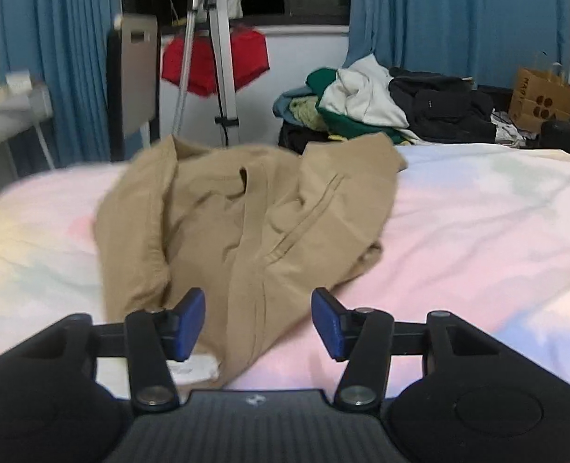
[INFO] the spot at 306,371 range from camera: 222 mm
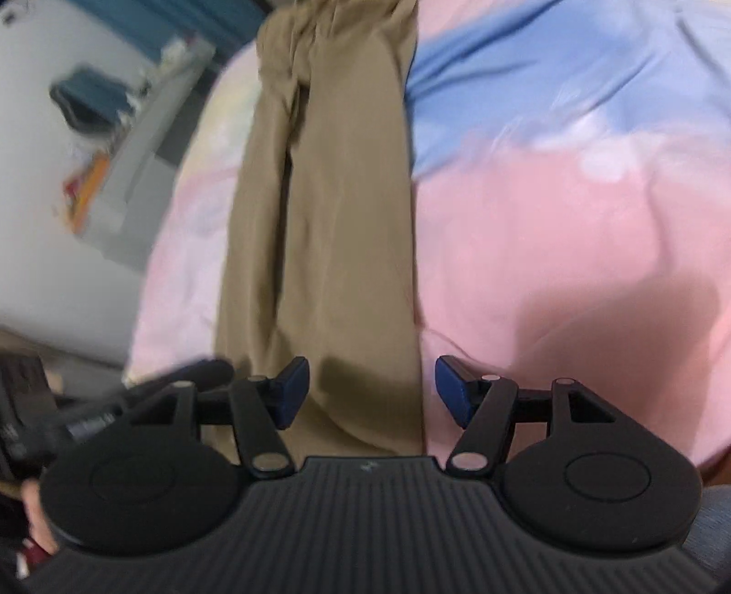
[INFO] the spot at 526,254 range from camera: 143 mm
